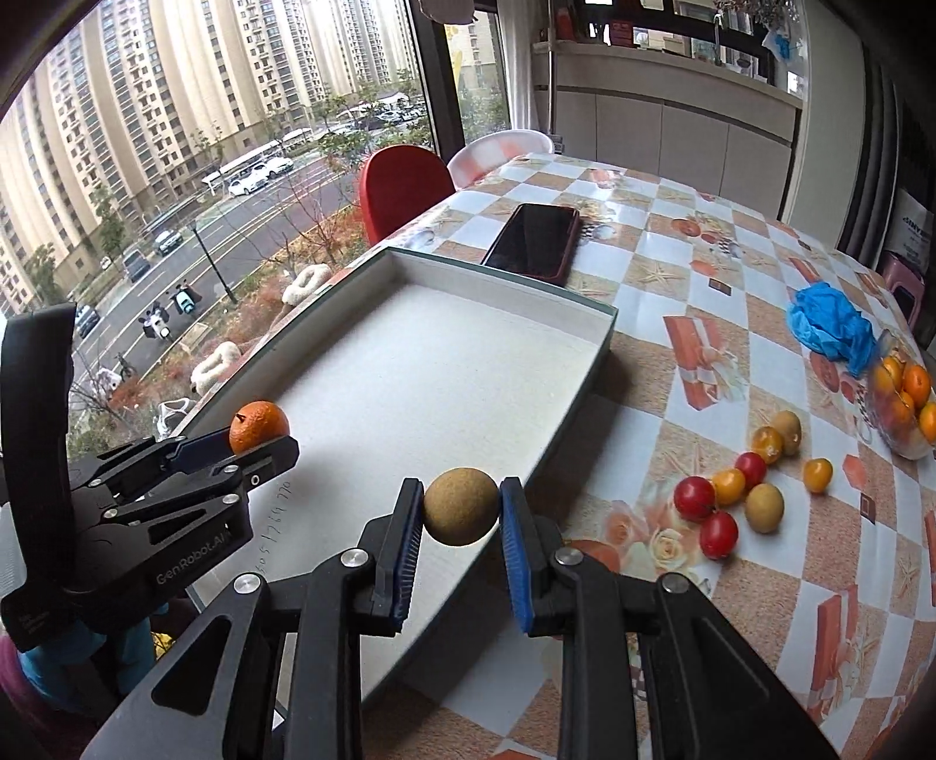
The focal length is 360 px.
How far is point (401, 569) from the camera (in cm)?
7.6
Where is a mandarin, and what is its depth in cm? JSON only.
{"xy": [259, 426], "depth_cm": 16.8}
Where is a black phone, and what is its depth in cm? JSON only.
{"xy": [536, 240], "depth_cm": 33.3}
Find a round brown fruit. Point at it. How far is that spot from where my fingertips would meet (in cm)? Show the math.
Where the fingertips would meet: at (462, 498), depth ≈ 12.9 cm
Round brown fruit: at (461, 506), depth ≈ 10.5 cm
Ahead = object depth − fingertip depth = 10.5 − 12.9 = -2.4 cm
Right of the fingertips ≈ -0.1 cm
Down from the fingertips ≈ -0.4 cm
Straight-line distance = √(ahead² + right² + down²) = √((-2.4)² + (-0.1)² + (-0.4)²) = 2.4 cm
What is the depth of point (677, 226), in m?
0.351
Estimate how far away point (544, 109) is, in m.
1.154
